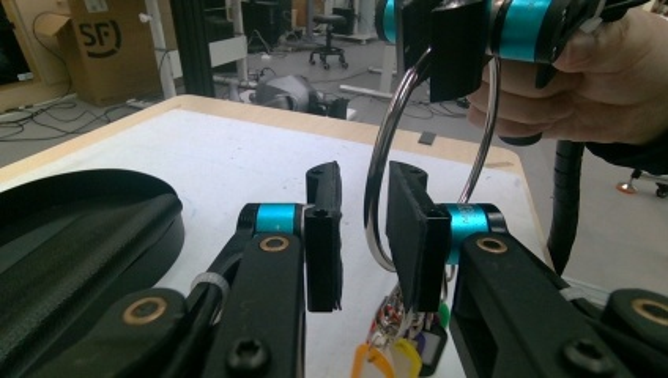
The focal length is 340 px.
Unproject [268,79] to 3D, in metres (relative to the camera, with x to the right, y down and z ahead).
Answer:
(-0.363, -0.609, 1.926)

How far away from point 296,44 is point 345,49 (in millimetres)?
619

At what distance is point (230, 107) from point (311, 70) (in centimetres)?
265.7

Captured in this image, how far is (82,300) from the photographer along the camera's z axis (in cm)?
17.7

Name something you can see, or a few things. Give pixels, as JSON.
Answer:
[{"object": "metal ring", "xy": [382, 158]}]

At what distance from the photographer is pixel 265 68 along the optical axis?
2842mm

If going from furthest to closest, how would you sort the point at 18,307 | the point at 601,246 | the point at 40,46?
1. the point at 40,46
2. the point at 601,246
3. the point at 18,307

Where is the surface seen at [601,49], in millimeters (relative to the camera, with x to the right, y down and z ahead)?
(111, -57, 140)

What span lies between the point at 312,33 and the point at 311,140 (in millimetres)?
3625

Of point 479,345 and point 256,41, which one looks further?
point 256,41

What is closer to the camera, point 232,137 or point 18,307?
point 18,307

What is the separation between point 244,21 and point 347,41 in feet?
4.46

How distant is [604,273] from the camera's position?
1.16 metres

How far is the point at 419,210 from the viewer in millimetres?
82

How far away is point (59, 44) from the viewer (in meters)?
1.97

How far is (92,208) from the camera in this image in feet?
1.00

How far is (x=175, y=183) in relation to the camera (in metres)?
0.35

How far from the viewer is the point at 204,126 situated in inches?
18.72
